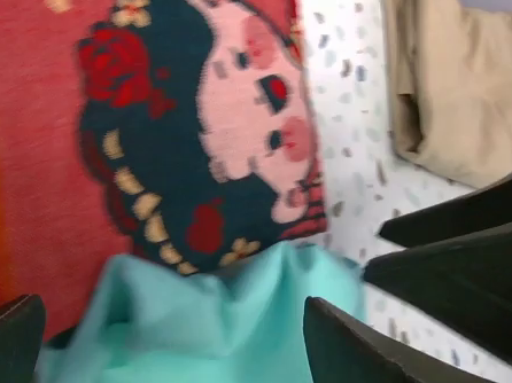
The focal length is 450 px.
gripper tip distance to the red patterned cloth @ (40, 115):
0.086 metres
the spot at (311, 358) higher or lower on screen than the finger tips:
lower
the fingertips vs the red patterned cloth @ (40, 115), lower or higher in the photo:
lower
